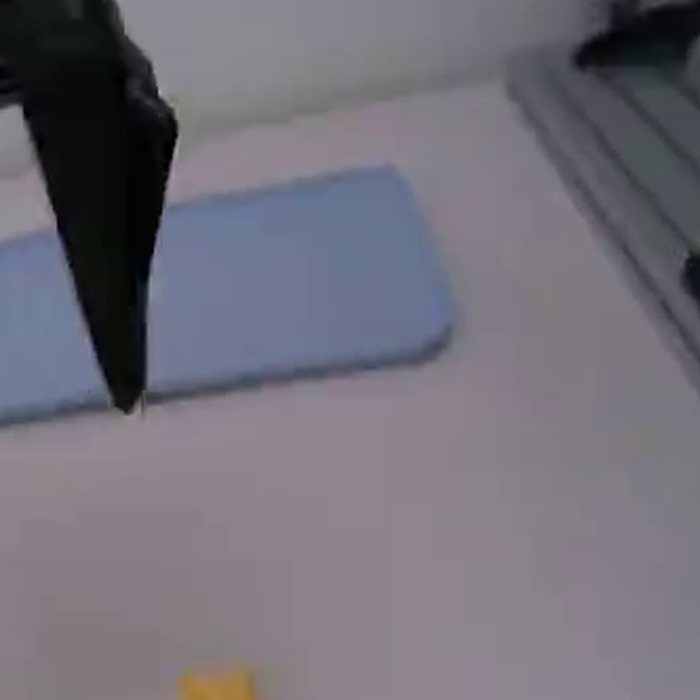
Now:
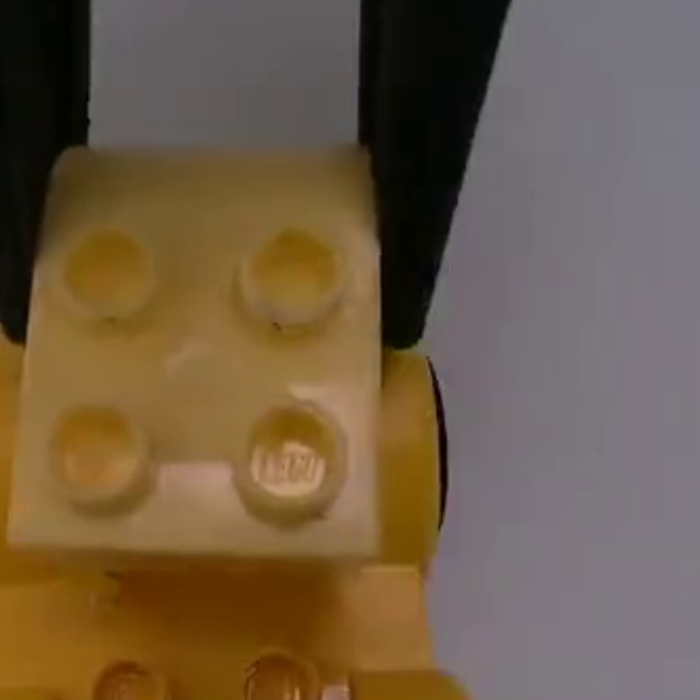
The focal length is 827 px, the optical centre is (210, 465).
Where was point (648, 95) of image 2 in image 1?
[444, 693]
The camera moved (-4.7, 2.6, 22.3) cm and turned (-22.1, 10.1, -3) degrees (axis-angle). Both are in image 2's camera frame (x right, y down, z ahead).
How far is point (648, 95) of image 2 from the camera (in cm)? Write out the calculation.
Same point in image 1: (444, 693)
Lens distortion: small
Without the rotation = (444, 693) rotated by (22.1, -10.1, 3) degrees = (283, 373)
Parallax in x = 283 - 648 = -365 px
Pixels from centre = 283 - 210 = 73 px
Depth = (focal length · move right - pixels from centre · move ahead) / parallax = (827 · (-4.7) - 73 · 22.3) / (-365) = (-3886.9 - 1627.9) / (-365) = -5514.8 / (-365) = 15.1 cm
